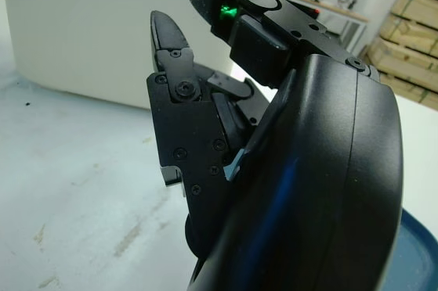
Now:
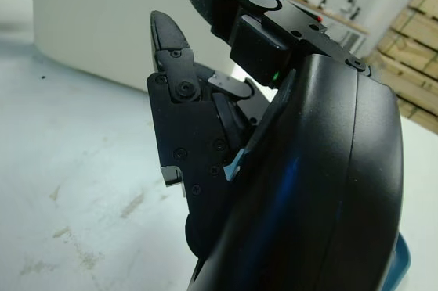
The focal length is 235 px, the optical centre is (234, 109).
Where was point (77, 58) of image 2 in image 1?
[62, 79]
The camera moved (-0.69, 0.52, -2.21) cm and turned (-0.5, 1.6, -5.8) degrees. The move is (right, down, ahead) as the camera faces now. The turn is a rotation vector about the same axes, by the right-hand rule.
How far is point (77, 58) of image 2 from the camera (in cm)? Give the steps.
Same point in image 1: (62, 79)
Lens distortion: small
Corrected for the turn = (62, 79) rotated by (0.5, -1.6, 5.8) degrees = (56, 58)
Disparity in x = 56 - 77 = -21 px
Pixels from centre = 56 - 234 = -178 px
Depth = (focal length · move right - pixels from centre · move ahead) / disparity = (235 · (-0.69) - (-178) · (-2.21)) / (-21) = (-162.15 - 393.38) / (-21) = -555.53 / (-21) = 26.5 cm
